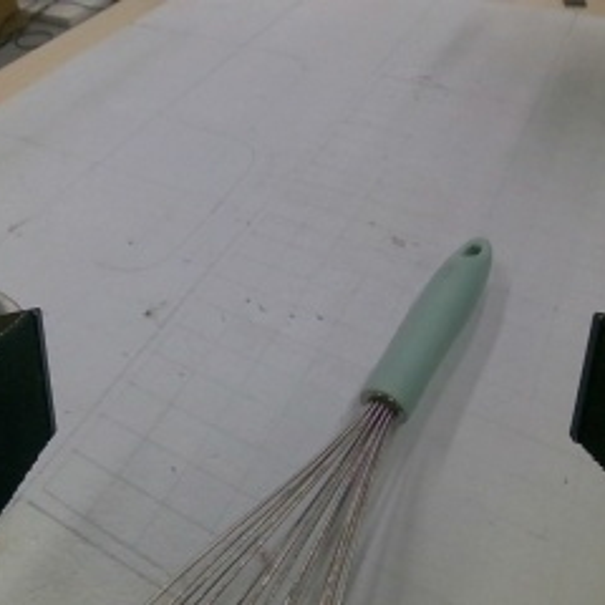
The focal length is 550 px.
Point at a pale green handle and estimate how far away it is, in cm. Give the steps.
Location: (439, 308)
Edge pixels: (409, 310), (454, 337)
Size in the image = √((454 - 409)² + (337 - 310)²) = 52 px
True size ≈ 2.3 cm
Distance from the camera = focal length · true size / size in the image = 550 · 2.3 / 52 = 24.3 cm
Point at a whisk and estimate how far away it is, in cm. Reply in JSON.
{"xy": [281, 558], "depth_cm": 20.4}
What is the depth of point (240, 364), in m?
0.264
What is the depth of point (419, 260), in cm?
30.4
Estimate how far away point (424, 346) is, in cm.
23.8
